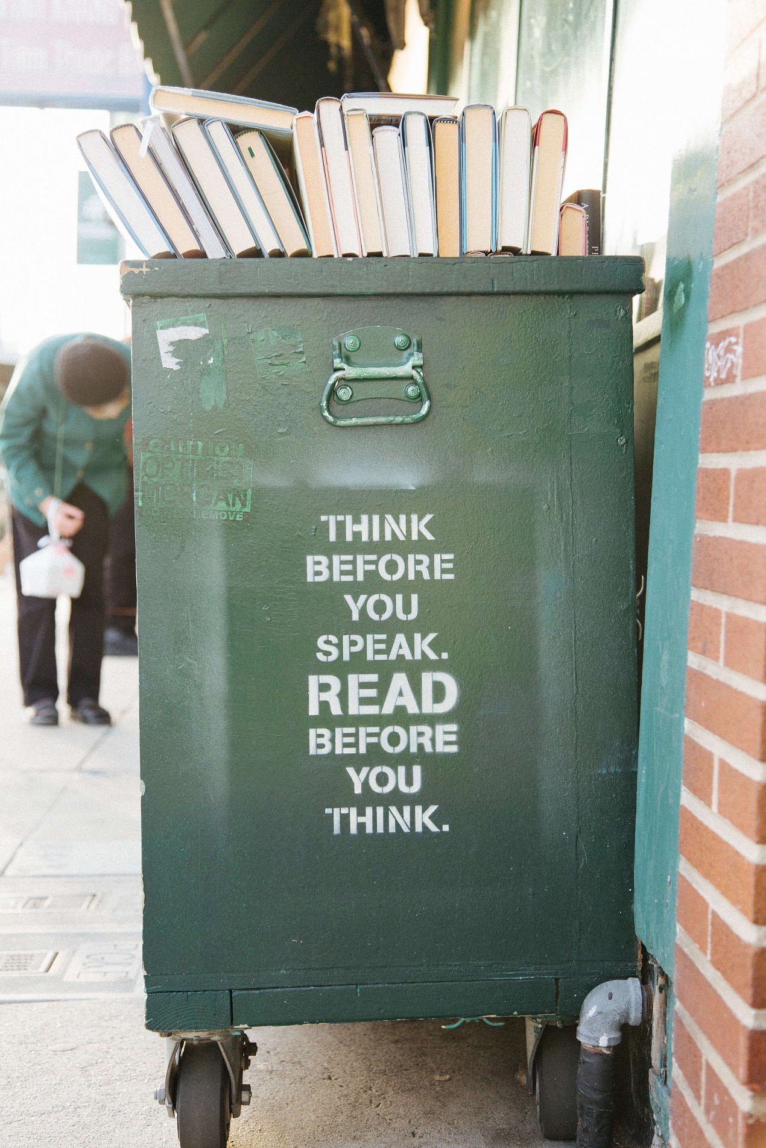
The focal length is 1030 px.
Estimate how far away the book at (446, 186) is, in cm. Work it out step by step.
Edges: (445, 117), (447, 257)
Real size: about 27.4 cm
Size in pixels = sqrt((447 - 445)^2 + (257 - 117)^2) = 140 px
Depth = focal length * real size / size in pixels = 1030 * 27.4 / 140 = 201.6 cm
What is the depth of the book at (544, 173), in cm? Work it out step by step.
Edges: (552, 109), (542, 254)
Real size: about 28.5 cm
Size in pixels = sqrt((552 - 542)^2 + (254 - 109)^2) = 145 px
Depth = focal length * real size / size in pixels = 1030 * 28.5 / 145 = 202.4 cm
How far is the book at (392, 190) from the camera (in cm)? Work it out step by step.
Edges: (386, 124), (400, 255)
Real size: about 25.5 cm
Size in pixels = sqrt((400 - 386)^2 + (255 - 124)^2) = 132 px
Depth = focal length * real size / size in pixels = 1030 * 25.5 / 132 = 199.0 cm
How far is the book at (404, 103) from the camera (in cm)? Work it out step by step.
Edges: (342, 110), (457, 106)
Real size: about 23.4 cm
Size in pixels = sqrt((457 - 342)^2 + (110 - 106)^2) = 115 px
Depth = focal length * real size / size in pixels = 1030 * 23.4 / 115 = 209.6 cm
